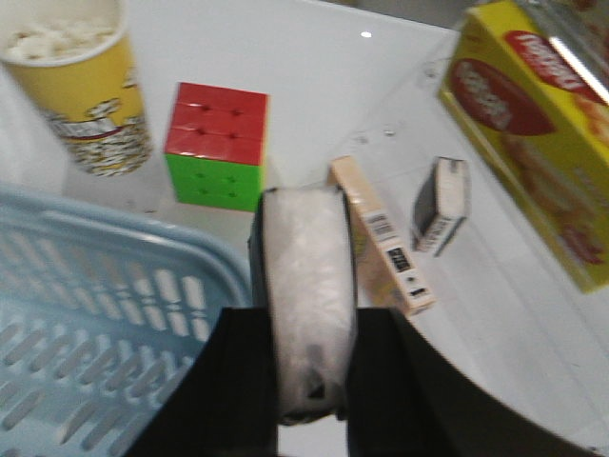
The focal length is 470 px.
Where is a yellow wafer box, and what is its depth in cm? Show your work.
Pixel: (529, 114)
Edges: (497, 176), (600, 100)
Size in pixels = √((600 − 497)² + (176 − 100)²) = 128 px
True size ≈ 8.7 cm
Distance from the camera = focal length × true size ÷ size in pixels = 470 × 8.7 ÷ 128 = 31.9 cm
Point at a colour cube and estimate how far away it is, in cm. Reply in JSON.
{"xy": [214, 145], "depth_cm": 42.5}
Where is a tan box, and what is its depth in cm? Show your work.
Pixel: (392, 281)
Edges: (330, 167), (409, 315)
Size in pixels = √((409 − 330)² + (315 − 167)²) = 168 px
True size ≈ 14.9 cm
Distance from the camera = focal length × true size ÷ size in pixels = 470 × 14.9 ÷ 168 = 41.7 cm
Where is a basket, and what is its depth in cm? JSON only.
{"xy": [112, 295], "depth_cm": 35.5}
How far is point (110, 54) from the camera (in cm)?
36.4
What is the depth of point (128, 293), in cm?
34.4
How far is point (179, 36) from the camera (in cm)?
61.1
